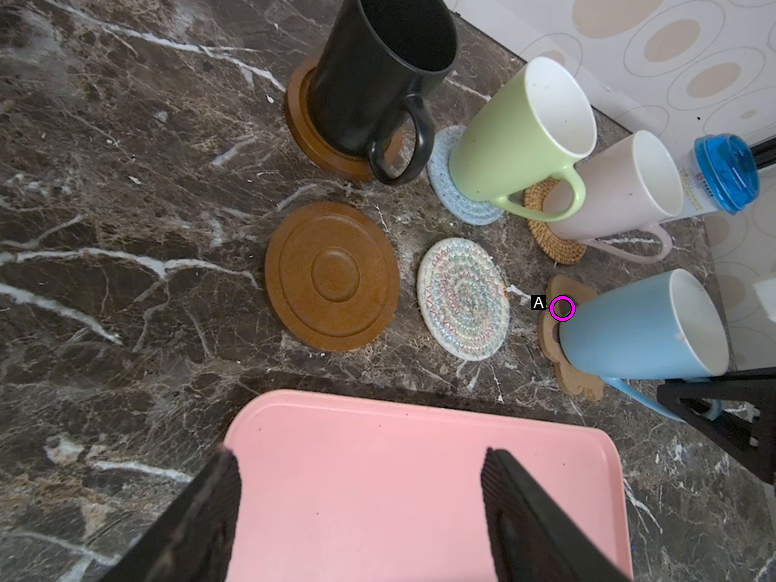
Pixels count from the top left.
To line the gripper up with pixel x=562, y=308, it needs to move 9 inches to the right.
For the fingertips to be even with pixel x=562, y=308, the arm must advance 10 inches.
